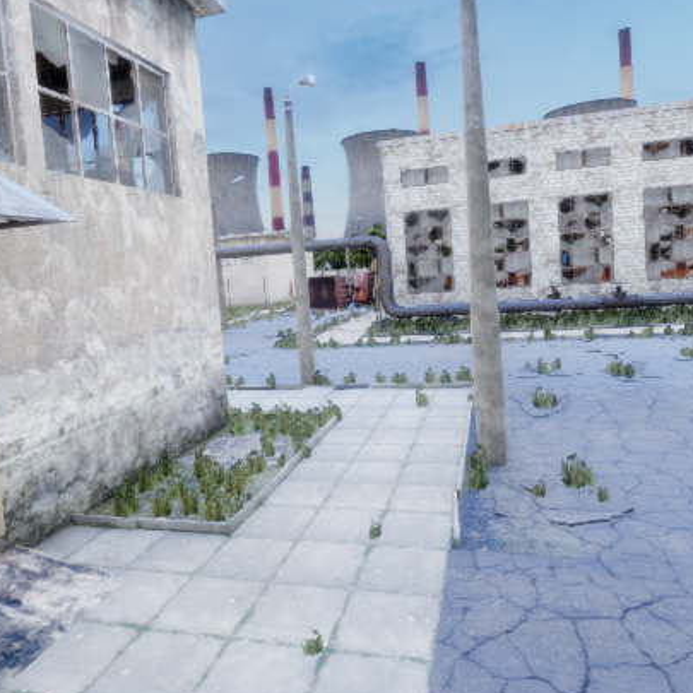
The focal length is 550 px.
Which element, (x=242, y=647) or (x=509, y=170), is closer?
(x=242, y=647)

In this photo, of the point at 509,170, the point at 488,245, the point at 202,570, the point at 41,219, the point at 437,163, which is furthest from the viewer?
the point at 509,170

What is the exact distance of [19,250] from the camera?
7.62 metres

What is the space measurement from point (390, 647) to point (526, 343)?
19246 mm

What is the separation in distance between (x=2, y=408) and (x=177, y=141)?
6.75 metres

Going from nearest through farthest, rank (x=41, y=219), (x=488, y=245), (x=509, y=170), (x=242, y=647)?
(x=242, y=647) → (x=41, y=219) → (x=488, y=245) → (x=509, y=170)

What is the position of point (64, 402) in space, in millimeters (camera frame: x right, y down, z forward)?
(-4317, 825, 8435)

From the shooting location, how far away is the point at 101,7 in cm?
922

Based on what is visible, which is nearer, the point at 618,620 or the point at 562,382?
the point at 618,620

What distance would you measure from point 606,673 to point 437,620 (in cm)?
155

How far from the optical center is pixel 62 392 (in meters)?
8.40

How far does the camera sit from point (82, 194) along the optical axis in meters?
8.80

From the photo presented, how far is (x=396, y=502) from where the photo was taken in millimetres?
8554

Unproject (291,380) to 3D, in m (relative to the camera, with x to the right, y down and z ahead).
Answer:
(-1.85, 1.07, 18.55)

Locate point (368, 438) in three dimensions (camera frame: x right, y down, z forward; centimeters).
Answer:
(46, 189, 1172)

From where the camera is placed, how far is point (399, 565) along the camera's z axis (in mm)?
6799

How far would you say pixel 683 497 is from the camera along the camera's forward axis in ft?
26.4

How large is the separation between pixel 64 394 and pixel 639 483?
8.91 meters

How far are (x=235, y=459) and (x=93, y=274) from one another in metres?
4.42

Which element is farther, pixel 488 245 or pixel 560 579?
pixel 488 245

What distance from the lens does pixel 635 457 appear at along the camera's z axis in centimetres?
964

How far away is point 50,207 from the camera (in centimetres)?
641

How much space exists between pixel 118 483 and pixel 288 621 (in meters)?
5.06
